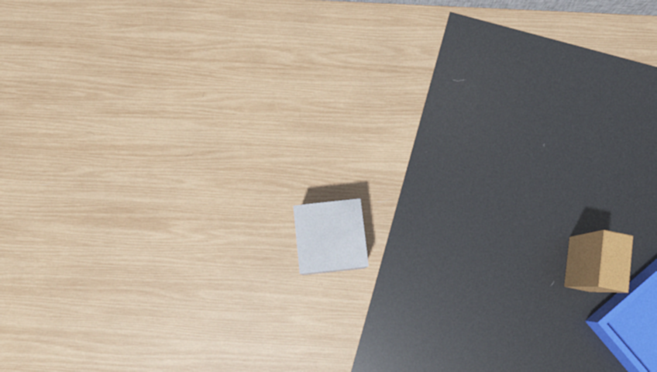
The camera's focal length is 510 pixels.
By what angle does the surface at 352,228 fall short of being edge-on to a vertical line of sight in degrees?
90 degrees.

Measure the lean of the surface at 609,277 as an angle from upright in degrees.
90 degrees.

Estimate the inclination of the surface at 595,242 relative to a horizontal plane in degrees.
90 degrees.

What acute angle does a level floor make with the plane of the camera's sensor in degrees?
11 degrees.

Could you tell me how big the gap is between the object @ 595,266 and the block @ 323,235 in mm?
175 millimetres.

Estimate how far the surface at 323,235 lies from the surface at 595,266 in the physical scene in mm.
214 millimetres.

